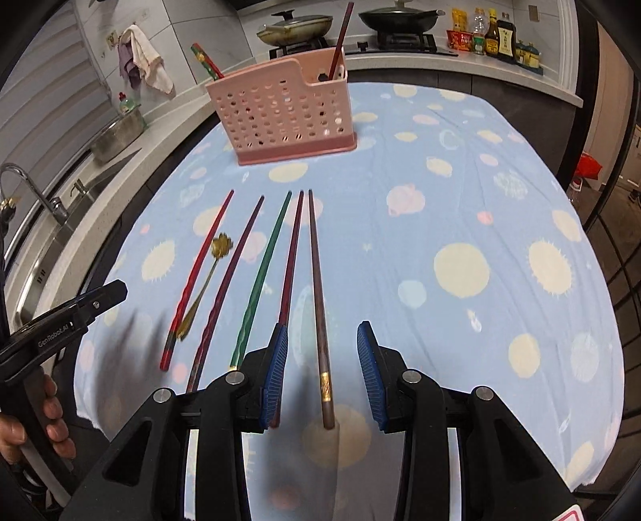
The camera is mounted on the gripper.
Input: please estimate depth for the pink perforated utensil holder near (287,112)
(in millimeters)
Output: 270 millimeters
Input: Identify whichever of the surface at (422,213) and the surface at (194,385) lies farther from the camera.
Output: the surface at (422,213)
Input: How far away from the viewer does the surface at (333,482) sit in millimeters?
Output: 116 millimeters
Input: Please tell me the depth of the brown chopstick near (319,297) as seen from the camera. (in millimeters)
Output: 198 millimeters
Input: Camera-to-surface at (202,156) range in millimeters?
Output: 411 millimeters
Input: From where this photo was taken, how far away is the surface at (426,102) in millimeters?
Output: 383 millimeters
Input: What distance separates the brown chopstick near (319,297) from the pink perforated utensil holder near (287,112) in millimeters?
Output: 237 millimeters
